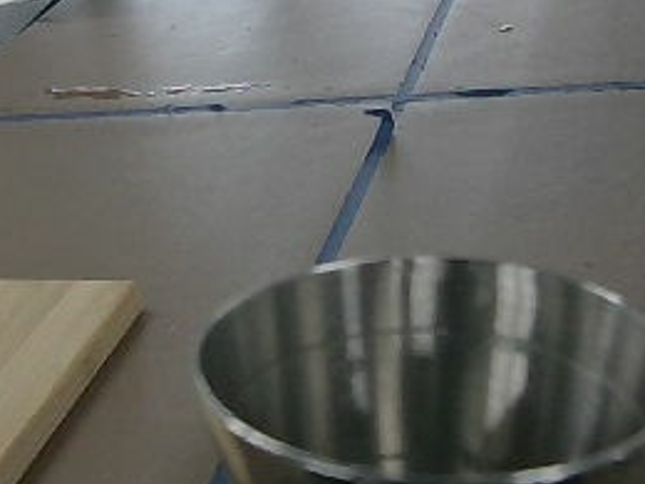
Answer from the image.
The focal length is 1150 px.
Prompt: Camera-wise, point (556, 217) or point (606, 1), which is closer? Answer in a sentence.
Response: The nearer one is point (556, 217).

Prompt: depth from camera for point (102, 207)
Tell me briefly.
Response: Roughly 71.8 cm.

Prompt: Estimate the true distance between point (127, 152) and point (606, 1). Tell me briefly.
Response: Looks like 37.4 cm.

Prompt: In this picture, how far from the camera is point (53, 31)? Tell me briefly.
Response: Roughly 104.0 cm.

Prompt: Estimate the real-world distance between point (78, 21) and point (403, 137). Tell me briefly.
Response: Close to 45.0 cm.

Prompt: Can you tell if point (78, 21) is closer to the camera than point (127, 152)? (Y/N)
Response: N.

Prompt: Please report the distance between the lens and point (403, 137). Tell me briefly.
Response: Looks like 72.2 cm.

